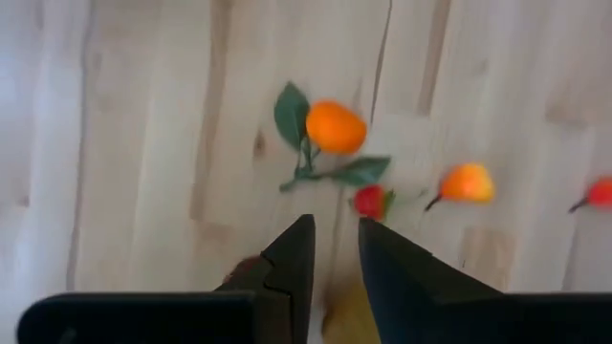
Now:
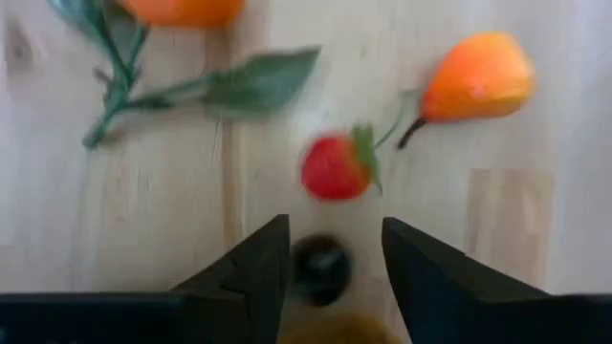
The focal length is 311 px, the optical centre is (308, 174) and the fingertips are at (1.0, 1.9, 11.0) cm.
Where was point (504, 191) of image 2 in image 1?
[484, 241]
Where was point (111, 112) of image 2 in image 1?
[296, 179]
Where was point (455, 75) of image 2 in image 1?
[457, 178]
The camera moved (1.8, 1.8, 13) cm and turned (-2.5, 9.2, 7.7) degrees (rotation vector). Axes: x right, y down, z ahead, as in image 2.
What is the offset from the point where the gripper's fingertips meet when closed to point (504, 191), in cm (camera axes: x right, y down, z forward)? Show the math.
Same point in image 1: (484, 241)
Lens distortion: small
Corrected for the turn = (484, 241) rotated by (2.5, -9.2, -7.7) degrees = (428, 204)
Parallax in x = 428 - 504 = -76 px
Pixels from centre = 428 - 308 = 120 px
Depth = (focal length × move right - pixels from centre × move ahead) / parallax = (311 × 1.8 - 120 × 13) / (-76) = (559.8 - 1560) / (-76) = -1000.2 / (-76) = 13.2 cm
Right of the camera = (x - centre x) × depth / focal length = (504 - 308) × 13.2 / 311 = 8.3 cm
Down from the camera = (y - centre y) × depth / focal length = (191 - 174) × 13.2 / 311 = 0.7 cm
From the fingertips = (right, down, depth) - fingertips = (8.3, 0.7, 13.2) - (1.0, 1.9, 11.0) = (7.3, -1.2, 2.2) cm
Between the fingers? no
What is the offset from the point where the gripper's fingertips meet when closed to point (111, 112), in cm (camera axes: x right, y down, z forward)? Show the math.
Same point in image 1: (296, 179)
Lens distortion: small
Corrected for the turn = (296, 179) rotated by (2.5, -9.2, -7.7) degrees = (245, 170)
Parallax in x = 245 - 111 = 134 px
Pixels from centre = 245 - 308 = -63 px
Depth = (focal length × move right - pixels from centre × move ahead) / parallax = (311 × 1.8 - (-63) × 13) / 134 = (559.8 - (-819)) / 134 = 1378.8 / 134 = 10.3 cm
Right of the camera = (x - centre x) × depth / focal length = (111 - 308) × 10.3 / 311 = -6.5 cm
Down from the camera = (y - centre y) × depth / focal length = (112 - 174) × 10.3 / 311 = -2.1 cm
From the fingertips = (right, down, depth) - fingertips = (-6.5, -2.1, 10.3) - (1.0, 1.9, 11.0) = (-7.5, -4.0, -0.7) cm
Between the fingers? no
